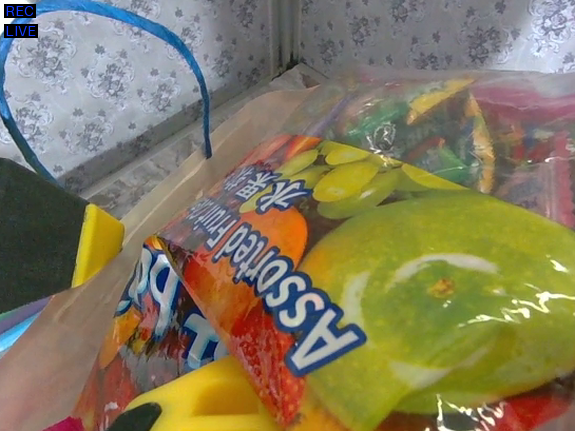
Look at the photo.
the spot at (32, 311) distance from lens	44.3 centimetres.
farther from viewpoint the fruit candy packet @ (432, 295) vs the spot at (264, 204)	The spot at (264, 204).
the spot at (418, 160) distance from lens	9.3 centimetres.
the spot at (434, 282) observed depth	6.4 centimetres.
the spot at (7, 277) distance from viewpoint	15.0 centimetres.
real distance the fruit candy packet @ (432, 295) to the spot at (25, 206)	14.7 centimetres.
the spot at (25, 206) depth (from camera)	15.0 centimetres.
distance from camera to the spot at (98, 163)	60.2 centimetres.
